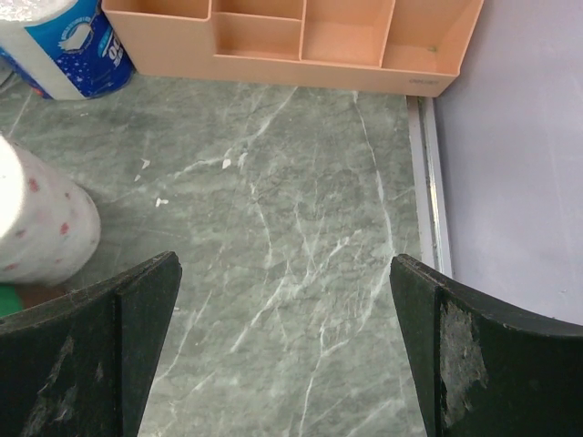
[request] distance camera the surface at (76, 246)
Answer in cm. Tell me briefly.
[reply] The distance from the camera to the surface at (76, 246) is 29.0 cm.
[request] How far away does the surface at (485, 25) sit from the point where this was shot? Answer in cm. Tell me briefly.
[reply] From the lens, the surface at (485, 25) is about 33.7 cm away.
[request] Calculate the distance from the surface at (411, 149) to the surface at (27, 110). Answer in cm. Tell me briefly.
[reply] The surface at (411, 149) and the surface at (27, 110) are 38.8 cm apart.
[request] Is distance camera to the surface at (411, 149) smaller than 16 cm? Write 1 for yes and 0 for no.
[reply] 0
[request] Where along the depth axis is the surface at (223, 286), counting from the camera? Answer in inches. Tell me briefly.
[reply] Relative to the camera, the surface at (223, 286) sits at a depth of 13.1 in.
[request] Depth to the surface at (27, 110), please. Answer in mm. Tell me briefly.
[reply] The z-distance from the camera to the surface at (27, 110) is 343 mm.
